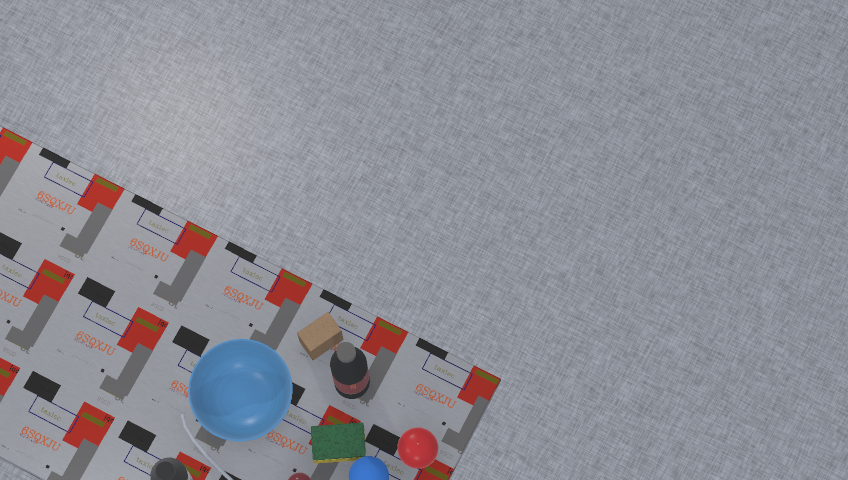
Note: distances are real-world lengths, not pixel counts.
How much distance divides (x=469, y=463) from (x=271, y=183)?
29.62 inches

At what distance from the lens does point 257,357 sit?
3.608 meters

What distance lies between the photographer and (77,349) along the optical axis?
3.643 m

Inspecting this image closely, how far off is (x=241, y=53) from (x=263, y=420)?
1403 mm

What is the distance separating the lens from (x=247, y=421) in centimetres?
360.1

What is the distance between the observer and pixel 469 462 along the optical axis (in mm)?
4541

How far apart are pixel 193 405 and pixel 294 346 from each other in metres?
0.206

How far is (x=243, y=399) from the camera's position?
3613 millimetres

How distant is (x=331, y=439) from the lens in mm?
3561

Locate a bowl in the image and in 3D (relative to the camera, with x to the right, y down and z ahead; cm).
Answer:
(240, 390), at (-30.8, 25.2, 361.7)

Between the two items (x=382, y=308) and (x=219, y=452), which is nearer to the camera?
(x=219, y=452)

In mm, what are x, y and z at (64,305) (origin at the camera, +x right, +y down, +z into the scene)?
(-611, 111, 3664)

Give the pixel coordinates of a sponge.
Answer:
(338, 442)

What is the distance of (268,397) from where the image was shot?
3.612 metres

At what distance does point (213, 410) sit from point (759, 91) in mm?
1706

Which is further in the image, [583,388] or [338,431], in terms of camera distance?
[583,388]

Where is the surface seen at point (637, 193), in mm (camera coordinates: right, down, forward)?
(465, -101, 4697)

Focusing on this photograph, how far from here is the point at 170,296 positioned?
3.667 meters
